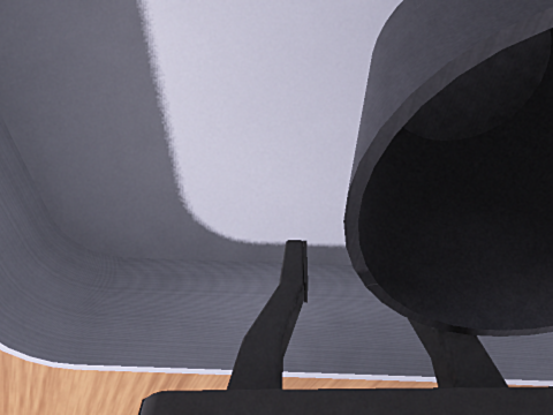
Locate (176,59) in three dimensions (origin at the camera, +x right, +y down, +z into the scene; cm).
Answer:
(-3.4, -5.1, 14.8)

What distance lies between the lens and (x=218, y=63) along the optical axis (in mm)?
147

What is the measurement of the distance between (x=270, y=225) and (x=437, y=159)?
0.265ft

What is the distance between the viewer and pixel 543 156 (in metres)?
0.13

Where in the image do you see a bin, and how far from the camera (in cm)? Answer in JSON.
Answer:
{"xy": [186, 193], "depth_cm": 18.7}

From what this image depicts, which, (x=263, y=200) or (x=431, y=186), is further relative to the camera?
(x=263, y=200)

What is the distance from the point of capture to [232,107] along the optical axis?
0.16 metres

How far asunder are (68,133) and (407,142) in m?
0.13

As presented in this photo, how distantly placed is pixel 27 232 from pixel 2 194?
0.02 meters

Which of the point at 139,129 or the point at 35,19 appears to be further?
the point at 139,129

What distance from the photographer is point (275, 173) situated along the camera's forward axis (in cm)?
17.6

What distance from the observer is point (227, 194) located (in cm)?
18.5

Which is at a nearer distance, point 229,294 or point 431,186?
point 431,186

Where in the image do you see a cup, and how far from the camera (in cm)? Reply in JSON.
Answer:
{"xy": [515, 164], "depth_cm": 13.8}

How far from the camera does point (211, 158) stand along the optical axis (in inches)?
6.84

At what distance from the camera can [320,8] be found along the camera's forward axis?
0.13 metres

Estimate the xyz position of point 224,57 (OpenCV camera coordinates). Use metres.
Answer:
(-0.018, -0.051, 0.146)

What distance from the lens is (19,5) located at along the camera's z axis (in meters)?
0.14

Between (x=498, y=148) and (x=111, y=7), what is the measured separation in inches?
5.41
